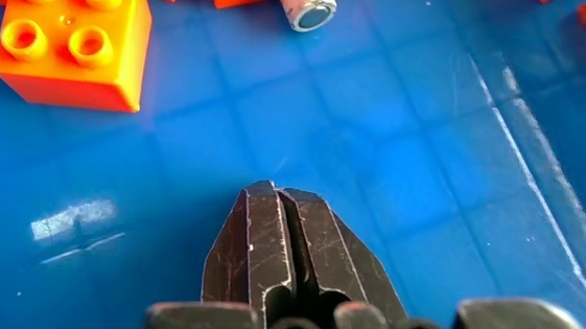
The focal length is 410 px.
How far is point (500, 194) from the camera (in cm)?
11.4
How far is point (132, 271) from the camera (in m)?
0.10
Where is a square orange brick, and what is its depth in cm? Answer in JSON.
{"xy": [74, 38], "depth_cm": 9.2}
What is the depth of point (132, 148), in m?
0.11
